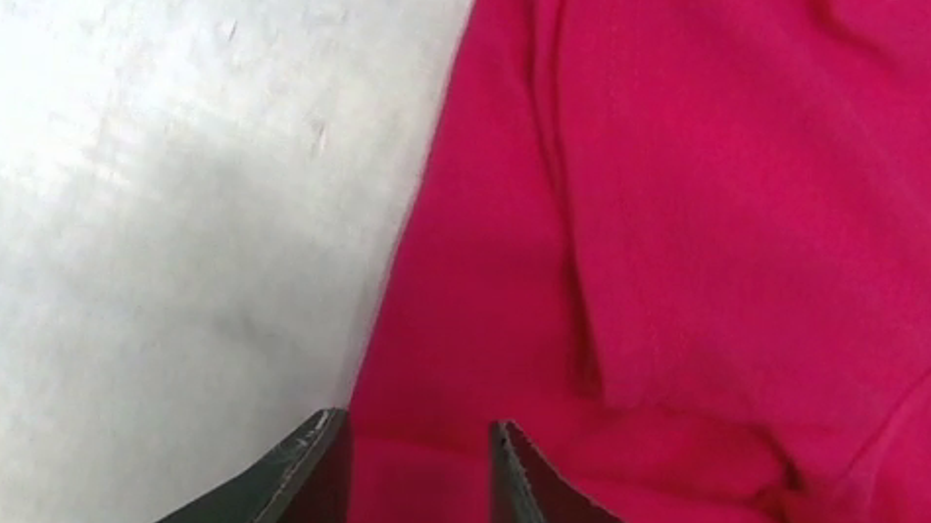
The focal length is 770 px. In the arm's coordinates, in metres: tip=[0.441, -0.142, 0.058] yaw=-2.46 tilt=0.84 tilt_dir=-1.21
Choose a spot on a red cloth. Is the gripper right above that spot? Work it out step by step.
Red cloth: at (739, 239)
Going straight down, the gripper lands at: (370, 402)
Error right in the image ≈ 0.090 m
Error up in the image ≈ 0.039 m
Image right, in the arm's axes = (cos(yaw), sin(yaw)) = (cos(-2.46), sin(-2.46)) = (-0.777, -0.630)
Image up, in the arm's axes = (-sin(yaw), cos(yaw)) = (0.630, -0.777)
Move = error right × image right + error up × image up = 0.090 × (-0.777, -0.630) + 0.039 × (0.630, -0.777) = (-0.045, -0.087) m
Goal = tip + move = (0.441, -0.142) + (-0.045, -0.087) = (0.396, -0.229) m
Distance to move = √((-0.045)² + (-0.087)²) = 0.098 m
Lined up (within 0.02 m)? 0.098 ≥ 0.02, so no
